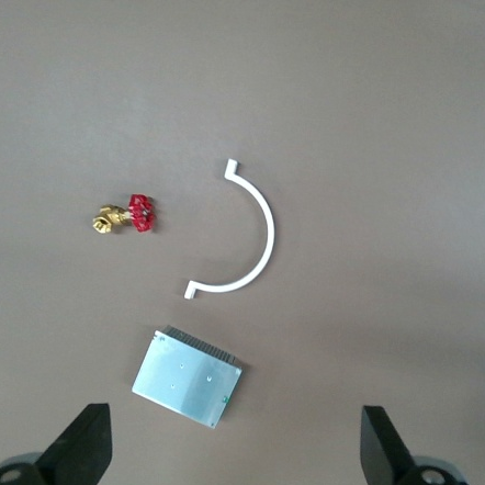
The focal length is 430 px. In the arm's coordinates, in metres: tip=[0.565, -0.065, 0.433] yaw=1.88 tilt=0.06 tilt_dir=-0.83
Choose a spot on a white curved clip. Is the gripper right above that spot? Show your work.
White curved clip: at (230, 172)
Spot straight below the gripper: (271, 277)
Gap right in the image ≈ -0.050 m
Gap up in the image ≈ 0.144 m
Image right, in the arm's axes = (cos(yaw), sin(yaw)) = (cos(1.88), sin(1.88)) = (-0.304, 0.953)
Image up, in the arm's axes = (-sin(yaw), cos(yaw)) = (-0.953, -0.304)
Move = gap right × image right + gap up × image up = -0.050 × (-0.304, 0.953) + 0.144 × (-0.953, -0.304) = (-0.122, -0.091) m
New position = tip + move = (0.565, -0.065) + (-0.122, -0.091) = (0.443, -0.156) m
Distance to move = √((-0.122)² + (-0.091)²) = 0.152 m
Lined up (within 0.02 m)? 0.152 ≥ 0.02, so no
